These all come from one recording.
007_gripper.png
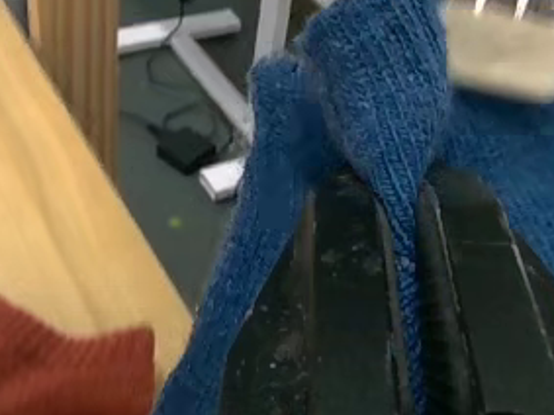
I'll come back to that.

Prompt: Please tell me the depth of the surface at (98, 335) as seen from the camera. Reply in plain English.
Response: The surface at (98, 335) is at a depth of 28.9 centimeters.

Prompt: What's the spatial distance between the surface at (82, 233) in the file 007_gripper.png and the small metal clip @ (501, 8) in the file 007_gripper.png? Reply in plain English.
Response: The direct distance between the surface at (82, 233) in the file 007_gripper.png and the small metal clip @ (501, 8) in the file 007_gripper.png works out to 27.0 centimeters.

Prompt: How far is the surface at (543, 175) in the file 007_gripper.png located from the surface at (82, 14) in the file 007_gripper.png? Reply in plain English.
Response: The actual distance between the surface at (543, 175) in the file 007_gripper.png and the surface at (82, 14) in the file 007_gripper.png is close to 39.8 centimeters.

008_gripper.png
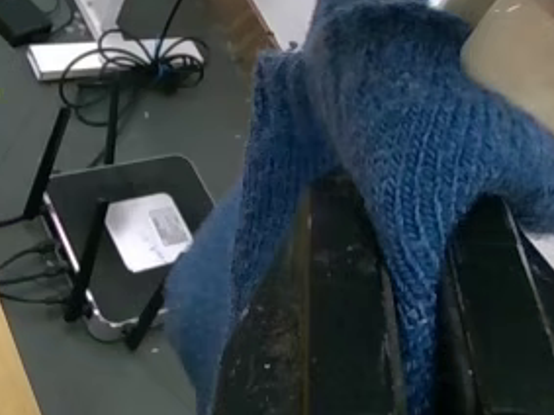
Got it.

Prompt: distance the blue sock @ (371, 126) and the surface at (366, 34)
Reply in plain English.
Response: The blue sock @ (371, 126) and the surface at (366, 34) are 1.4 centimeters apart.

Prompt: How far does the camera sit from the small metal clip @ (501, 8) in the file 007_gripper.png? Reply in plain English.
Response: The estimated depth of the small metal clip @ (501, 8) in the file 007_gripper.png from the camera is 11.2 centimeters.

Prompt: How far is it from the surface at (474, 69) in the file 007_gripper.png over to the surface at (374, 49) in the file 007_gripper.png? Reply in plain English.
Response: The distance of the surface at (474, 69) in the file 007_gripper.png from the surface at (374, 49) in the file 007_gripper.png is about 2.1 centimeters.

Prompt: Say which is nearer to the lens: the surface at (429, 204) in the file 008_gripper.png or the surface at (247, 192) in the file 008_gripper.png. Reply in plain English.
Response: The nearer to the camera, of the surface at (429, 204) in the file 008_gripper.png and the surface at (247, 192) in the file 008_gripper.png, is the surface at (429, 204) in the file 008_gripper.png.

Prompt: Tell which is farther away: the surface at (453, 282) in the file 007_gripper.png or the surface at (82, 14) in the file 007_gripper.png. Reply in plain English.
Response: Of the surface at (453, 282) in the file 007_gripper.png and the surface at (82, 14) in the file 007_gripper.png, the more remote from the camera is the surface at (82, 14) in the file 007_gripper.png.

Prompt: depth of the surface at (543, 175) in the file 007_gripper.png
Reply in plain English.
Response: The surface at (543, 175) in the file 007_gripper.png lies at roughly 11.0 centimeters from the camera.

